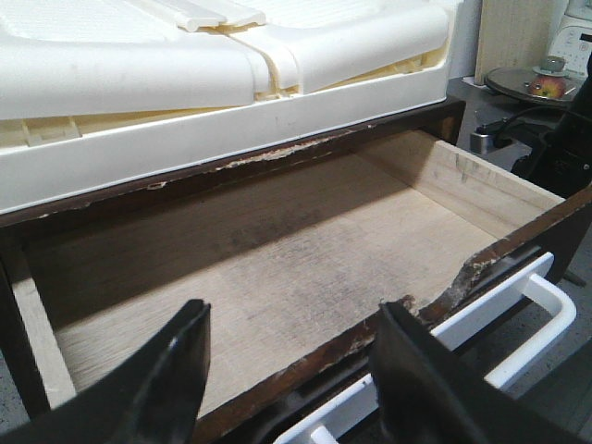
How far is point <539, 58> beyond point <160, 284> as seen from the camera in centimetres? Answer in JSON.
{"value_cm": 81.0}

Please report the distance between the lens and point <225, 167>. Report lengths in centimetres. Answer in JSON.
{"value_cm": 25.2}

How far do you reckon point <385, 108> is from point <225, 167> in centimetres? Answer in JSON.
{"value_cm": 13.4}

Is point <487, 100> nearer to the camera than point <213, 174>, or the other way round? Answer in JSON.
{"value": "point <213, 174>"}

